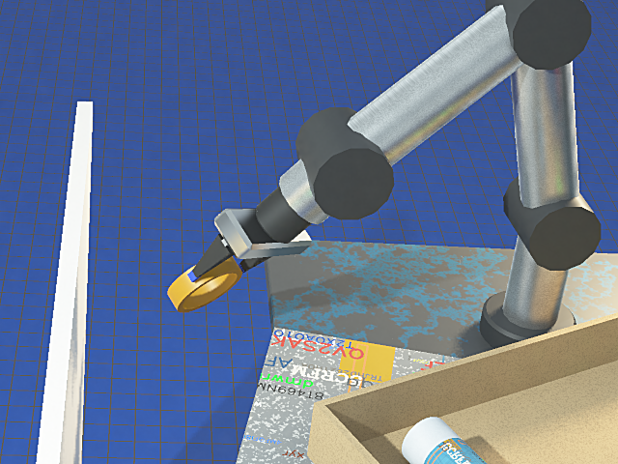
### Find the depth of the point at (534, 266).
1.80 m

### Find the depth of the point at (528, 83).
1.66 m

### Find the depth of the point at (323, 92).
4.07 m

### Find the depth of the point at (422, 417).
1.70 m

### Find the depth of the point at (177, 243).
3.30 m

